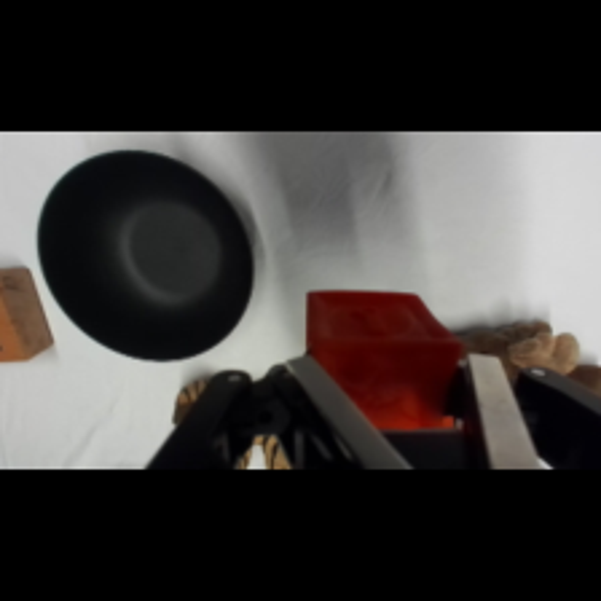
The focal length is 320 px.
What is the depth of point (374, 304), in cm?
14.6
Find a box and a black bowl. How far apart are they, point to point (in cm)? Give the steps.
Box: pixel (22, 325), depth ≈ 31.6 cm
Black bowl: pixel (140, 250), depth ≈ 31.6 cm
Difference in the image plane ≈ 13.7 cm
Depth difference = 31.6 - 31.6 = 0.0 cm
Straight-line distance = √(difference in the image plane² + depth difference²) = √(13.7² + 0.0²) = 13.7 cm
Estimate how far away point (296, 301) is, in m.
0.333
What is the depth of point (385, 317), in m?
0.135
